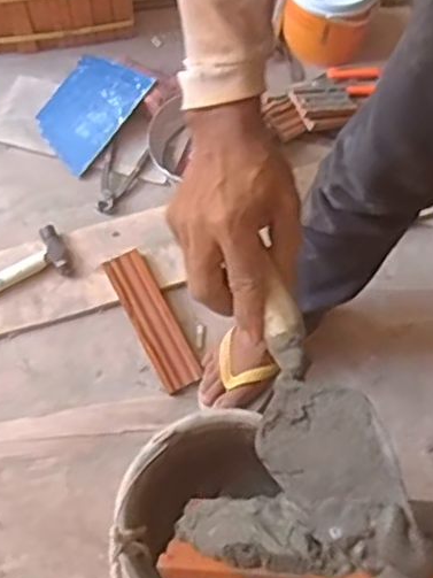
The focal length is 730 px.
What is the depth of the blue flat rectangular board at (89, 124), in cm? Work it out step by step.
Endpoints: (149, 74), (72, 174)
True span ~ 22.9 cm
Apparent span = sqrt((149 - 72)**2 + (174 - 74)**2) = 126 px
Depth = focal length * true span / apparent span = 730 * 22.9 / 126 = 132.7 cm
